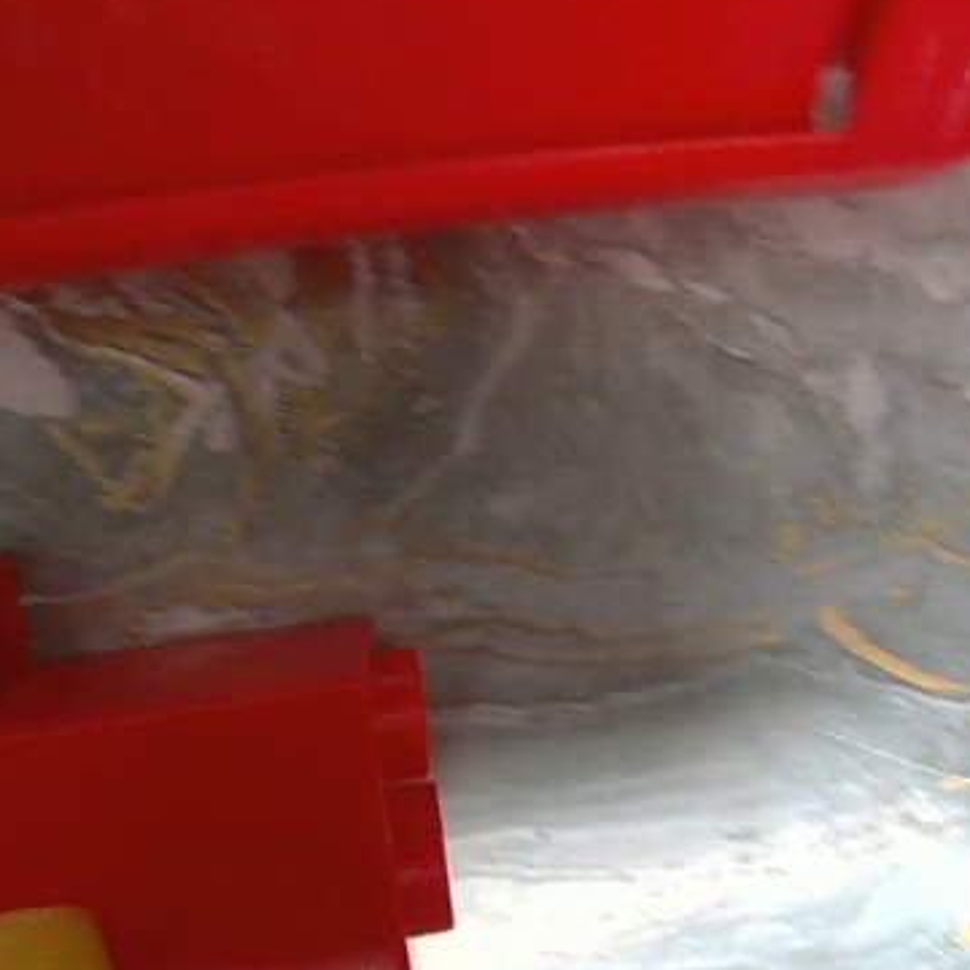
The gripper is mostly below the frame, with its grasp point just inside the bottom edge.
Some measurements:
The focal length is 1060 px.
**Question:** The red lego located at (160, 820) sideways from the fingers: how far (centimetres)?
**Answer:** left: 3.6

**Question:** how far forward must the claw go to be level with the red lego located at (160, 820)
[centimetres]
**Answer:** 0.6

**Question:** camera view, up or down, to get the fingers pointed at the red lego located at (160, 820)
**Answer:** up

